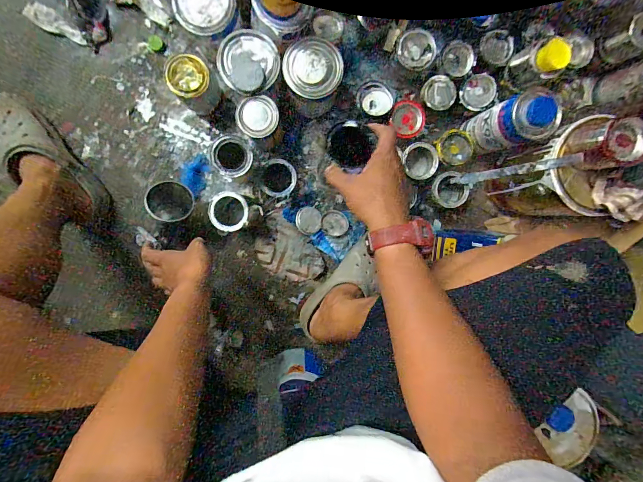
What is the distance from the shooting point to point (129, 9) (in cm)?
67.1

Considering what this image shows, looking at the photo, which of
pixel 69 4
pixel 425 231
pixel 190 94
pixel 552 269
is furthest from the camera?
pixel 69 4

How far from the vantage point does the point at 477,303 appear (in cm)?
34.9

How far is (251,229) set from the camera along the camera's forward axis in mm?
727

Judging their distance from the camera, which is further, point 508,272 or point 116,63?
point 116,63

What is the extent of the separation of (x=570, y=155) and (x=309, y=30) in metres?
0.492

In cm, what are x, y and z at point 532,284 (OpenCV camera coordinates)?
(20.7, 4.3, 32.2)

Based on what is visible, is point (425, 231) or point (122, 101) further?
point (122, 101)

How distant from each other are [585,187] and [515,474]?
51.8 cm

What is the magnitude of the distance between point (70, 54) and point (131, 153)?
0.711 ft

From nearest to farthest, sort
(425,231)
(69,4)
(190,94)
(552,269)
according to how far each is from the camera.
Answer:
1. (552,269)
2. (425,231)
3. (190,94)
4. (69,4)

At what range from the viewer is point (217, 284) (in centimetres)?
71.5

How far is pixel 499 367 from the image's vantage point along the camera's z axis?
31.7 cm

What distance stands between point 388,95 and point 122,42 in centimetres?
56.0

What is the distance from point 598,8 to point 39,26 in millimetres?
1083

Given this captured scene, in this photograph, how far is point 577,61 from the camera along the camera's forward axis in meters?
0.688

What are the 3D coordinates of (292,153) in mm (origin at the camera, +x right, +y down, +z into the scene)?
(-63, -191, 716)

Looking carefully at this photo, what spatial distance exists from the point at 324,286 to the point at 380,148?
14.58 inches

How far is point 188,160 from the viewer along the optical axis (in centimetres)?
71.9

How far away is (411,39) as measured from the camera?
2.031 ft

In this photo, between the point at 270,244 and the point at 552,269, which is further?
the point at 270,244

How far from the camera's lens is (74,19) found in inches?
25.64

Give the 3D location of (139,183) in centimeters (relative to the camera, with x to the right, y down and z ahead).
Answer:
(-39.2, -12.4, 71.0)
